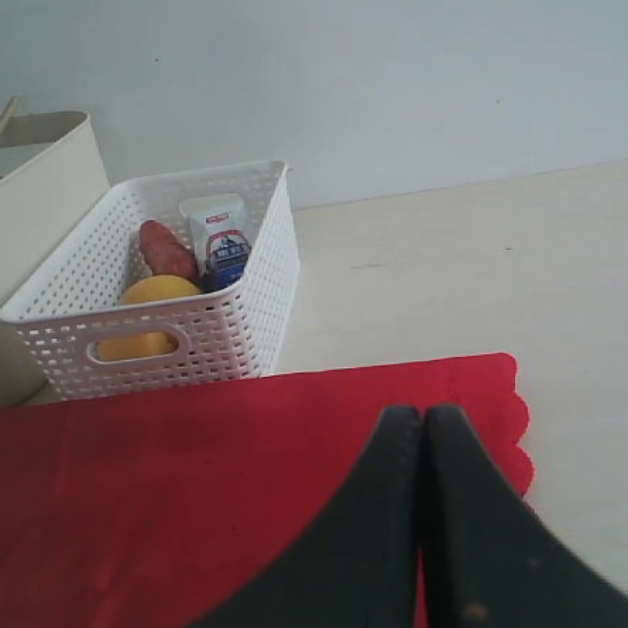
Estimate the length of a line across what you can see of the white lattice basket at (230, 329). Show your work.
True span ≈ 20.0 cm
Edges: (8, 300), (298, 264)
Span in the image = sqrt((298 - 8)^2 + (300 - 264)^2) = 292 px
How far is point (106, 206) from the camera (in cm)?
54.6
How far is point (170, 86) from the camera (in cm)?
63.6
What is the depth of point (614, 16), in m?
0.609
